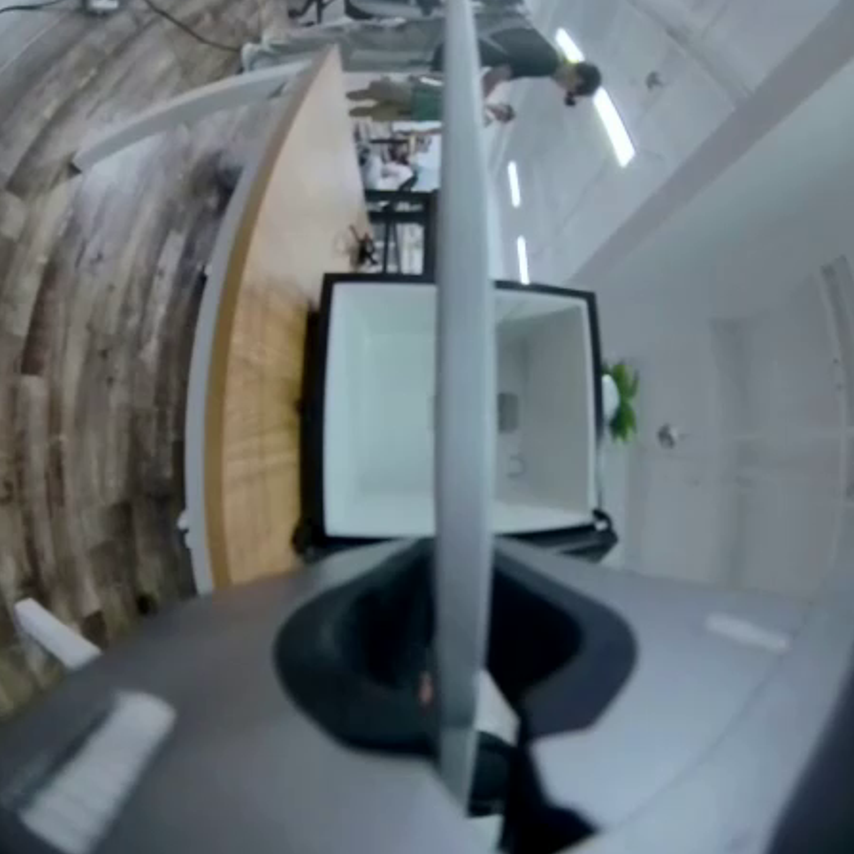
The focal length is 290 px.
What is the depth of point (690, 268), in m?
1.452
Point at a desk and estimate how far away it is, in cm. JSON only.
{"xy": [255, 384], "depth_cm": 27.6}
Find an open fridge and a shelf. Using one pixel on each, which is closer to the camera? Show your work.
Open fridge: pixel (383, 423), depth ~ 59.8 cm
Shelf: pixel (465, 384), depth ~ 7.2 cm
Depths: 7.2 < 59.8
Answer: shelf
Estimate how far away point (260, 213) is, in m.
0.252
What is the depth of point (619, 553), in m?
3.057
